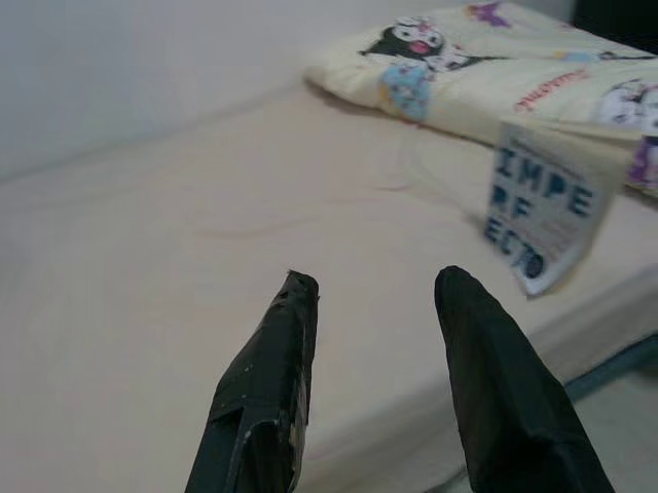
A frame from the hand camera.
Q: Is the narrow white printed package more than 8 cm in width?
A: yes
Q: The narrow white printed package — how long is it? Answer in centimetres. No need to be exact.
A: 21 cm
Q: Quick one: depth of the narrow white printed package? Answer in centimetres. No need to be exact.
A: 48 cm
